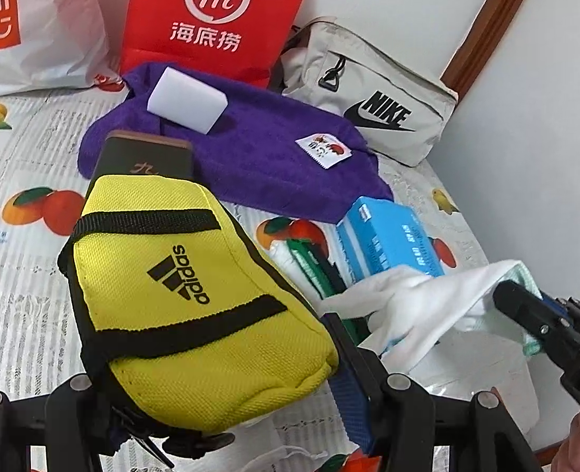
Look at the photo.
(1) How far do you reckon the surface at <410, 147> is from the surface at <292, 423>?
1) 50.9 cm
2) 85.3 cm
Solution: 1
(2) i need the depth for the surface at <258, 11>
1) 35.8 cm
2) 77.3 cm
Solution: 1
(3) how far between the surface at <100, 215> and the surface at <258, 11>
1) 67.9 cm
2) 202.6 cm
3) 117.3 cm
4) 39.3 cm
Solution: 4
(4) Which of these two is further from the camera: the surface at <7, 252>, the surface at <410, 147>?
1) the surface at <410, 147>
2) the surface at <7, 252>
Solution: 1
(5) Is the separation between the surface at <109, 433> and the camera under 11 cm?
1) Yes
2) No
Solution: 1
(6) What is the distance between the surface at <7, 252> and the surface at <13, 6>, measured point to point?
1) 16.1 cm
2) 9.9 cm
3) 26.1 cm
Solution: 3
